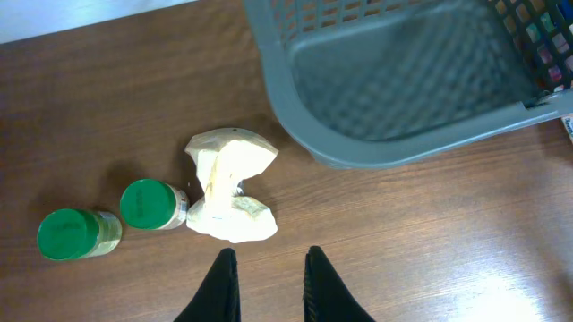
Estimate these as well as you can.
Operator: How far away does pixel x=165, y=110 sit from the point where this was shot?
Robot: Close to 50 centimeters.
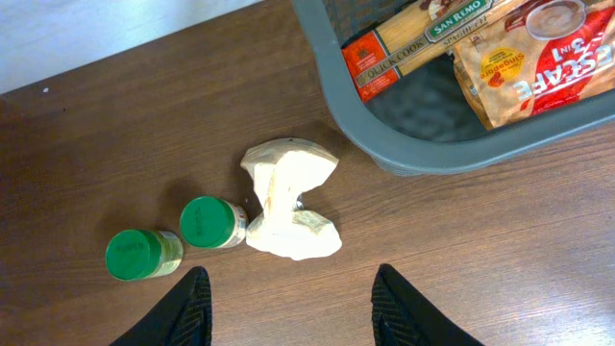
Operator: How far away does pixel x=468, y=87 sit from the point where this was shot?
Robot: Close to 40 centimeters.
